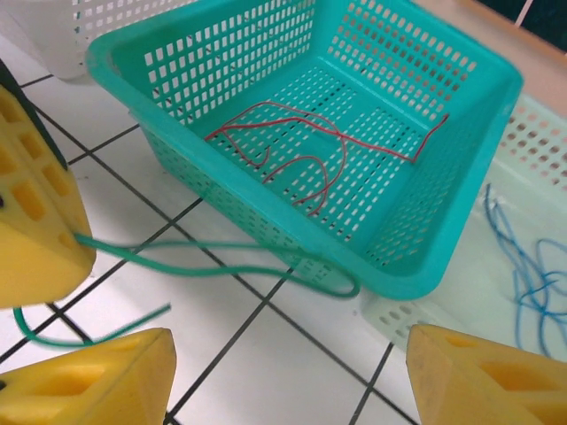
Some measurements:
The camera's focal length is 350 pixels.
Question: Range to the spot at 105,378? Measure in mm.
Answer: roughly 66 mm

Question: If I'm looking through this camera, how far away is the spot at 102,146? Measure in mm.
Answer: roughly 308 mm

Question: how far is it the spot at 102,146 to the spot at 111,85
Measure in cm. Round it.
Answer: roughly 12 cm

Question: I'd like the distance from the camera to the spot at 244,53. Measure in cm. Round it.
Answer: roughly 35 cm

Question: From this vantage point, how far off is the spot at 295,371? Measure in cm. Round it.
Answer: roughly 25 cm

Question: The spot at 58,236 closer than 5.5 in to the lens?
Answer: yes

